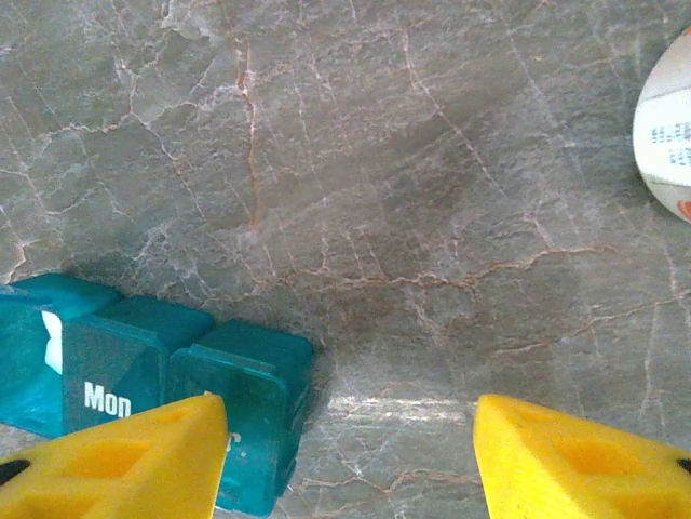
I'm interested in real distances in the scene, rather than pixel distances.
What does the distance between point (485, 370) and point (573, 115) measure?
0.060m

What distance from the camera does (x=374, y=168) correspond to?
9.7 centimetres

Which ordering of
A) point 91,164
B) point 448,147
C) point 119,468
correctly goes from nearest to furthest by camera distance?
point 119,468 < point 448,147 < point 91,164

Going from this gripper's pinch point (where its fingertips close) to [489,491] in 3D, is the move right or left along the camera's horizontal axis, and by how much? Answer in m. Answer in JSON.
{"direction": "right", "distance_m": 0.029}

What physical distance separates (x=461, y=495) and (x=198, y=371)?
0.075m

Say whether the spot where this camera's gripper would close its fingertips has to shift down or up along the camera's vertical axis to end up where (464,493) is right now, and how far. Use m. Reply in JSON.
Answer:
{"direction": "down", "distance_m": 0.027}

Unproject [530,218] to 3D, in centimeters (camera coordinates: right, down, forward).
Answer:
(4.0, -0.8, 9.2)

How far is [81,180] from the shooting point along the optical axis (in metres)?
0.116

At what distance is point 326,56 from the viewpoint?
94 mm

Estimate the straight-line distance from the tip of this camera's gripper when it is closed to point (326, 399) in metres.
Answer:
0.021

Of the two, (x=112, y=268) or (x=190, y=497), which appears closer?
(x=190, y=497)

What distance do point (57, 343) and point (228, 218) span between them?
6.2cm

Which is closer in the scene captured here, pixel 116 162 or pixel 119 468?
pixel 119 468

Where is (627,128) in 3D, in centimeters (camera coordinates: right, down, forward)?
(5.6, -2.6, 8.4)

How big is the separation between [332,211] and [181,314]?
4.8 centimetres

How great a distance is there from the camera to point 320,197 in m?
0.102

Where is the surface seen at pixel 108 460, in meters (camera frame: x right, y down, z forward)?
(-0.041, 0.035, 0.071)

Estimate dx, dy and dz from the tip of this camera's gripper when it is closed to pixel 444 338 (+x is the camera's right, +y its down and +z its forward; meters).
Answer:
(0.023, -0.015, 0.009)

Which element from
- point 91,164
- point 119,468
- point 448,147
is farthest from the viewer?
point 91,164

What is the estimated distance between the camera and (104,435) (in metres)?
0.071

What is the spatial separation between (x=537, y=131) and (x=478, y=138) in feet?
0.039

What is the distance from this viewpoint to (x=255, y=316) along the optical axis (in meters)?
0.113

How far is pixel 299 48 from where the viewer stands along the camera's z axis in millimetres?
95

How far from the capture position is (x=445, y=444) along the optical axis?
0.108 m

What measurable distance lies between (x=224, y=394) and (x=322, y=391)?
0.096ft

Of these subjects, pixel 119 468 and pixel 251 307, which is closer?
pixel 119 468

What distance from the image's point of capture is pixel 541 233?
9.2 centimetres
